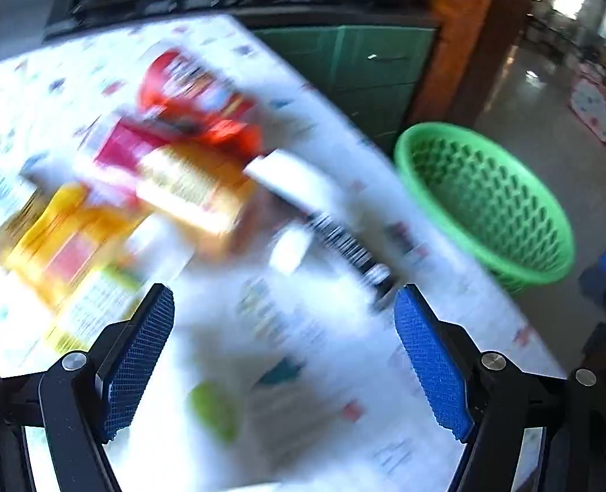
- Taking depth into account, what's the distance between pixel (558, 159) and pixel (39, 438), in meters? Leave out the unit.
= 2.892
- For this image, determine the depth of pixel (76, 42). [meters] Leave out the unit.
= 0.440
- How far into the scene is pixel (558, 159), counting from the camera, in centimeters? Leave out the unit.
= 206.1
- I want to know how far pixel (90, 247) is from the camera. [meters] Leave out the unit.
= 0.211
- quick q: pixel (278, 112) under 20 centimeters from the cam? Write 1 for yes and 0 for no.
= 0
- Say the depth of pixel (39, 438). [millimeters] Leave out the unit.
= 152
